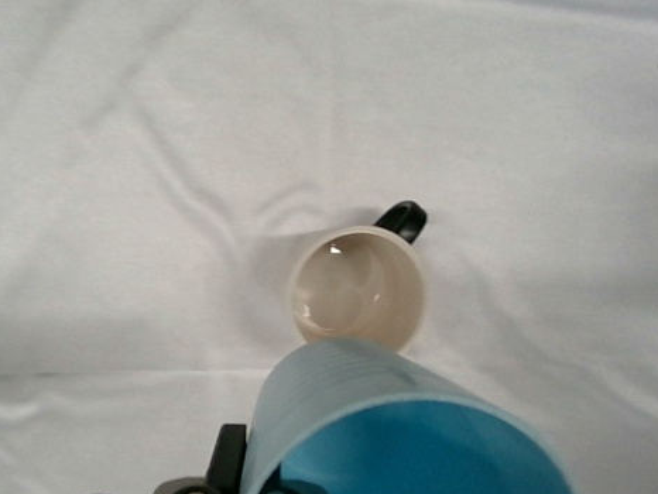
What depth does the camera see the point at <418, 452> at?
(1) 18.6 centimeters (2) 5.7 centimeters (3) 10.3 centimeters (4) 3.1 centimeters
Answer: 1
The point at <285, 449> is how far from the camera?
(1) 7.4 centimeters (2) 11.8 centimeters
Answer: 2
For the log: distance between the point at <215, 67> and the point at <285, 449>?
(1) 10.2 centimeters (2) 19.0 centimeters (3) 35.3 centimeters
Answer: 3
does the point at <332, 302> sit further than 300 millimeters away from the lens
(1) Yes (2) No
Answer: 1
